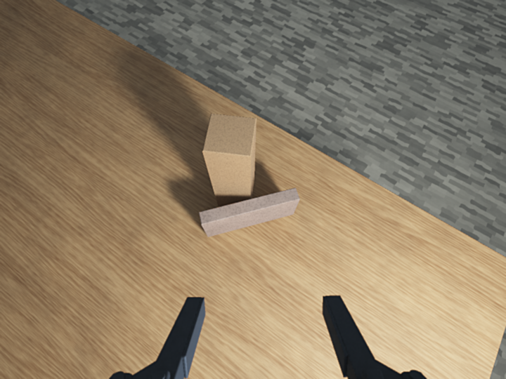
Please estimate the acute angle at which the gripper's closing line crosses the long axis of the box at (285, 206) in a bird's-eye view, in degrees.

15 deg

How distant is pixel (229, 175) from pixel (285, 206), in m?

0.100m

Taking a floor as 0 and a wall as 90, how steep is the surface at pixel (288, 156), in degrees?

0 deg

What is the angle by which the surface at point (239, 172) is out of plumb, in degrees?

0 deg

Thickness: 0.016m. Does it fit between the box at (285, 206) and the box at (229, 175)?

No

